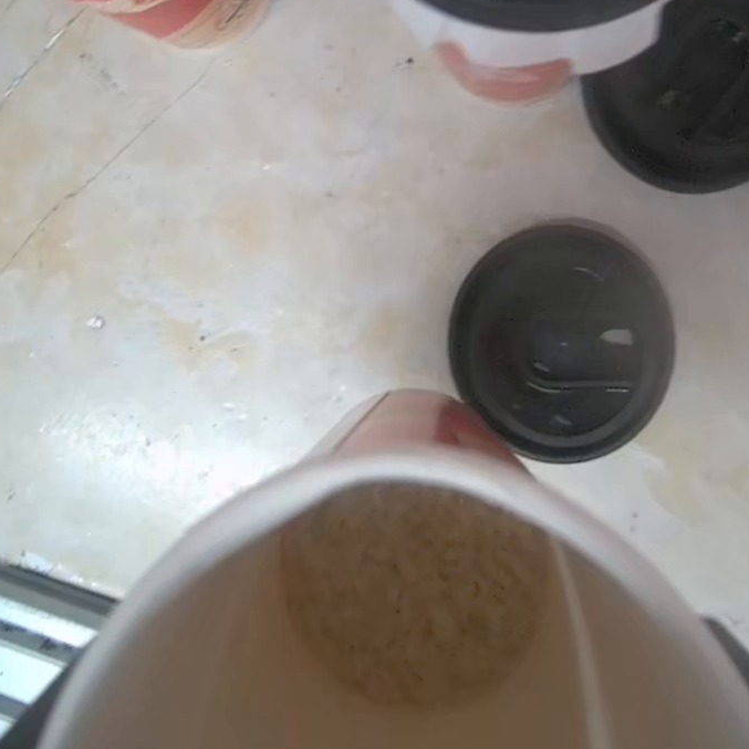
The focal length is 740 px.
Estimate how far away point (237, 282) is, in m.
0.318
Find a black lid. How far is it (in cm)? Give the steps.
Position in the image: (558, 316)
Endpoints: (482, 259), (646, 423)
Span in the image = √((646 − 482)² + (423 − 259)²) = 232 px
True span ≈ 8.7 cm
Depth = focal length × true span ÷ span in the image = 740 × 8.7 ÷ 232 = 27.7 cm
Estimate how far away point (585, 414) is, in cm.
29.0
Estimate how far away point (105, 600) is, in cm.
32.5
